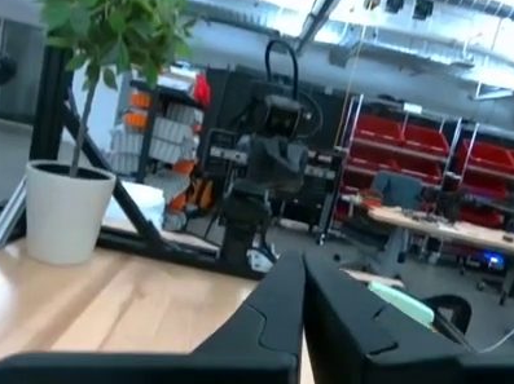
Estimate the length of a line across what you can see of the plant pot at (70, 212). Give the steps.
True size ≈ 10.5 cm
Edge pixels: (27, 208), (101, 219)
Size in pixels = √((101 - 27)² + (219 - 208)²) = 75 px
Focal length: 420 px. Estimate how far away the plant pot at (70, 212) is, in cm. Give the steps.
Distance from the camera = focal length · true size / size in pixels = 420 · 10.5 / 75 = 58.8 cm
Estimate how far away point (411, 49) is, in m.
4.79
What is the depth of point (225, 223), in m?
0.75
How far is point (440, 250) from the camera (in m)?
4.33
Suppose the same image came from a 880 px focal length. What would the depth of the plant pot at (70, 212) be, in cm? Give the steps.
Distance from the camera = focal length · true size / size in pixels = 880 · 10.5 / 75 = 123.2 cm
